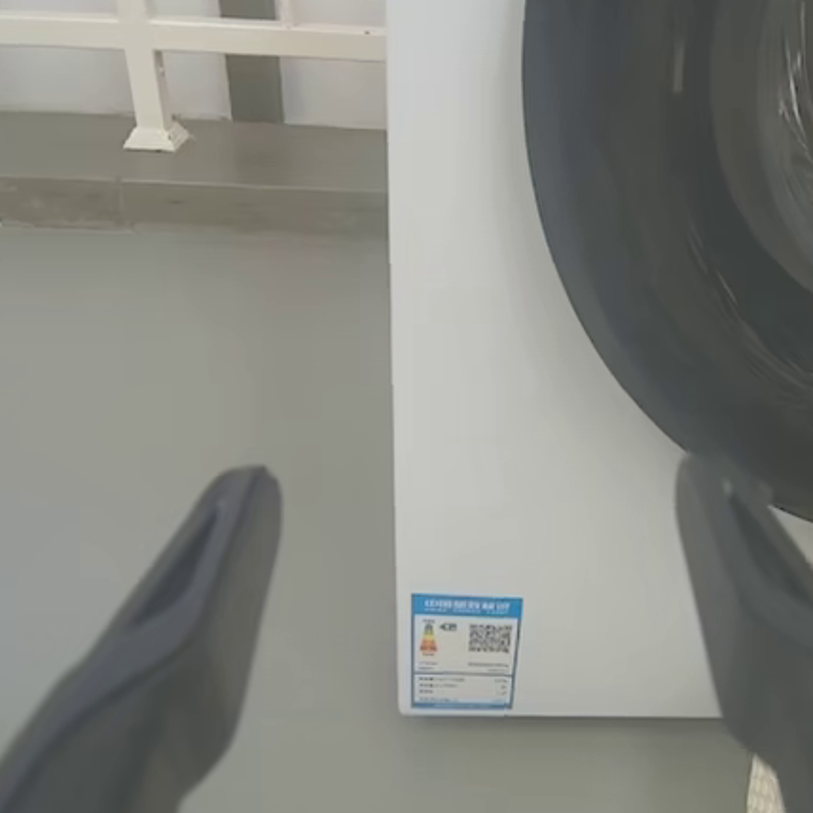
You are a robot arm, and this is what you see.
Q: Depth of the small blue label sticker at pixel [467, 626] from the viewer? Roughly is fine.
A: Roughly 56 cm from the viewpoint.
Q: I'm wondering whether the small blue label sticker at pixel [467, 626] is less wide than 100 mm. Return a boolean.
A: True
